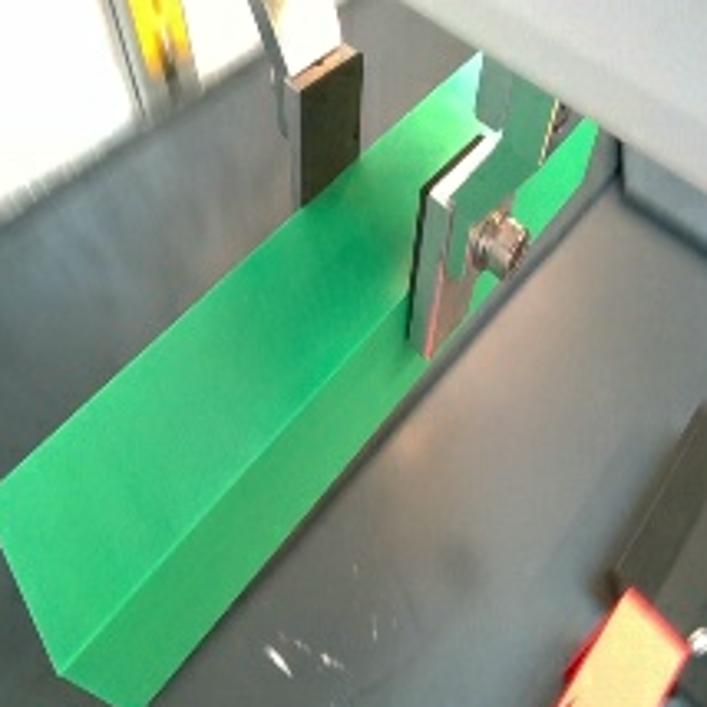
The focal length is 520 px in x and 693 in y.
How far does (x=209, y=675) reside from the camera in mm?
295

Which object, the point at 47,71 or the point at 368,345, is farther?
the point at 47,71

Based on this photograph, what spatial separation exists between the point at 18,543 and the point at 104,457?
0.022 meters

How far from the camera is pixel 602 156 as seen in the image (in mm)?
493

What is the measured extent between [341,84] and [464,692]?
0.255 metres

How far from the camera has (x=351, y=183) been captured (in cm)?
16.6

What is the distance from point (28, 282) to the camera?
26.1cm

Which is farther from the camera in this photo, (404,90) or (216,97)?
(404,90)

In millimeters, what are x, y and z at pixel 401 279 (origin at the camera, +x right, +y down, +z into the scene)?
(14, -16, 148)

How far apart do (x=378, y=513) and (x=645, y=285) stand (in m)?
0.275

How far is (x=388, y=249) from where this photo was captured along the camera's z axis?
6.05 inches

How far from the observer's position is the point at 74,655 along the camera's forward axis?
0.337ft

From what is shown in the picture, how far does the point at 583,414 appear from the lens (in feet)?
1.235

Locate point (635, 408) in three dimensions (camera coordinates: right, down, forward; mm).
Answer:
(206, 30, 378)

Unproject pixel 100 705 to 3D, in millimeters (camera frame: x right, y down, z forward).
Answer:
(-136, 142, 270)

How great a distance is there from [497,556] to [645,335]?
195 mm

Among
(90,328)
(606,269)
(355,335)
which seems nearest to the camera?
(355,335)

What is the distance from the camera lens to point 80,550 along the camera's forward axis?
112 mm

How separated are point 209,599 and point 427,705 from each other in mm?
198

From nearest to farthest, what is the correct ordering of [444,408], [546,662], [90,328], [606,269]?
[90,328] < [546,662] < [444,408] < [606,269]

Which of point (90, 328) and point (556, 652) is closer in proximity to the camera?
point (90, 328)

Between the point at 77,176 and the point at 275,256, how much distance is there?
0.187 m

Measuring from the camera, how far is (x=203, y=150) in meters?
0.308
